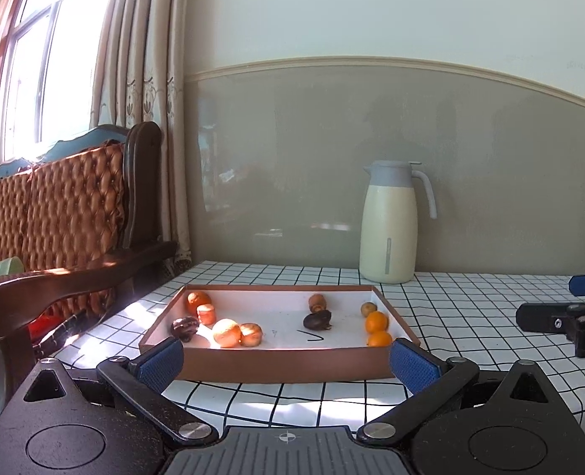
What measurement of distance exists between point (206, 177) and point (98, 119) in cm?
43.0

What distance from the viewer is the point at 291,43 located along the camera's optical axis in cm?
77.6

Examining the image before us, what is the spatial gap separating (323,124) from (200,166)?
1.198 ft

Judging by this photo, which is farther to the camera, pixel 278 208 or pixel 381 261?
pixel 278 208

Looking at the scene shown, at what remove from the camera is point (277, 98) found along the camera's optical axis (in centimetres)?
79.9

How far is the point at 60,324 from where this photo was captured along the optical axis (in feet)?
1.901

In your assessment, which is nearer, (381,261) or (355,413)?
(355,413)

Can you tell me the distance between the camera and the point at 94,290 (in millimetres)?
511

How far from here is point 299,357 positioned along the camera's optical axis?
1.067ft

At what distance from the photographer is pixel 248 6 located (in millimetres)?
775

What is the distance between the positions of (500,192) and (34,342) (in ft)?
3.991

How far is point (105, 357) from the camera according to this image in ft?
1.169

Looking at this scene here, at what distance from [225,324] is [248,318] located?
0.091m

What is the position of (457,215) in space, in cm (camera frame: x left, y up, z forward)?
(-43.6, 6.5, 75.6)

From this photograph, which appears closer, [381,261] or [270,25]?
[381,261]

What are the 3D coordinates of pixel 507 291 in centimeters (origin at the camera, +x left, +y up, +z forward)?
(-50.4, -11.4, 60.4)

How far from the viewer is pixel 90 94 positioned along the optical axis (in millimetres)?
818

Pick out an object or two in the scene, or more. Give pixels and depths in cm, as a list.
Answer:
- shallow brown cardboard tray (288,363): 32.6 cm
